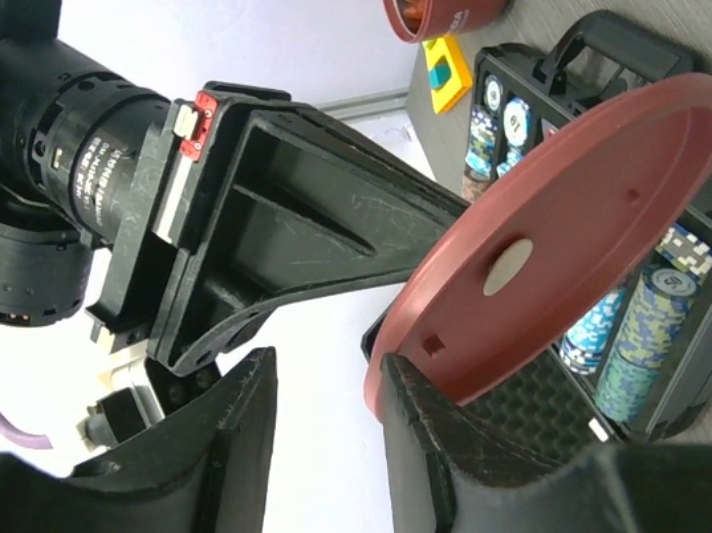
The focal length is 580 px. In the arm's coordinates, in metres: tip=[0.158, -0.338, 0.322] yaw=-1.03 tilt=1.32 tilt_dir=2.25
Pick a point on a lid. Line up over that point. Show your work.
Lid: at (546, 241)
Going straight down, the gripper lands at: (420, 337)
Gap right in the picture ≈ -0.021 m, ignoring height (the point only appears right of the landing spot because of the viewpoint)
Gap up in the picture ≈ 0.000 m
Picture right, in the arm's axes = (cos(yaw), sin(yaw)) = (cos(-1.03), sin(-1.03)) = (0.515, -0.857)
Picture up, in the arm's axes = (-sin(yaw), cos(yaw)) = (0.857, 0.515)
Move = gap right × picture right + gap up × picture up = -0.021 × (0.515, -0.857) + 0.000 × (0.857, 0.515) = (-0.011, 0.018) m
New position = tip + move = (0.158, -0.338) + (-0.011, 0.018) = (0.147, -0.320) m
Distance to move = √((-0.011)² + 0.018²) = 0.021 m
Lined up to begin with (within 0.02 m)? 0.021 ≥ 0.02, so no
